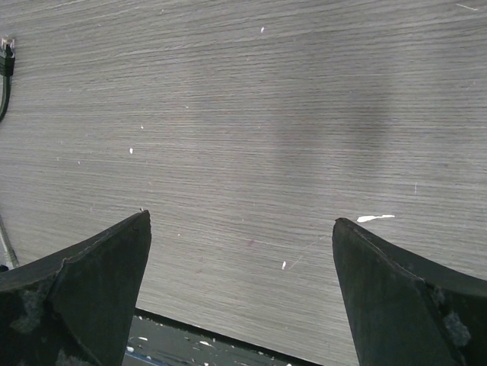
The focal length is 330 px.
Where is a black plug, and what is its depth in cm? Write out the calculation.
Pixel: (6, 49)
Edges: (6, 36), (6, 76)
Apparent size = 76 − 36 = 40 px
Physical size ≈ 4.2 cm
Distance = focal length × physical size ÷ apparent size = 330 × 4.2 ÷ 40 = 34.6 cm
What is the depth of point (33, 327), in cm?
6.9
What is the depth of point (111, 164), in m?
0.348
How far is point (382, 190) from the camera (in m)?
0.242
